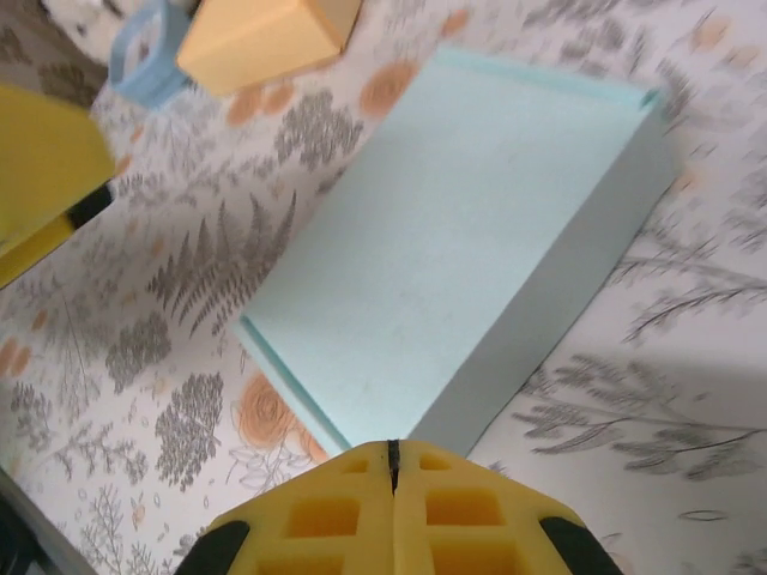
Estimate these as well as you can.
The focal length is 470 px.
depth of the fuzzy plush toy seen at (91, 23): 50.7 cm
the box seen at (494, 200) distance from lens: 15.7 cm
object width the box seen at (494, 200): 15.3 cm
